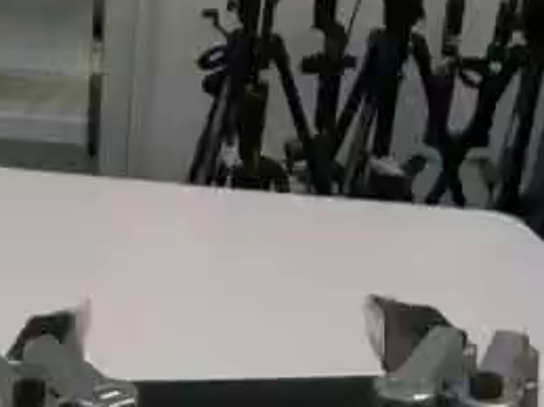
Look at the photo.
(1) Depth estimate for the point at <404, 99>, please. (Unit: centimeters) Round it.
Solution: 139 cm
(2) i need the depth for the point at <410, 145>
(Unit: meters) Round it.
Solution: 1.43 m
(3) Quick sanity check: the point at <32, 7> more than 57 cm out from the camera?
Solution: yep
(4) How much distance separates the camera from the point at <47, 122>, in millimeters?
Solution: 1073 mm
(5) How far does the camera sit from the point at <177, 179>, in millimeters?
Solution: 1653 mm
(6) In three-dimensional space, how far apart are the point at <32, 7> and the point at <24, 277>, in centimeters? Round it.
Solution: 108 cm
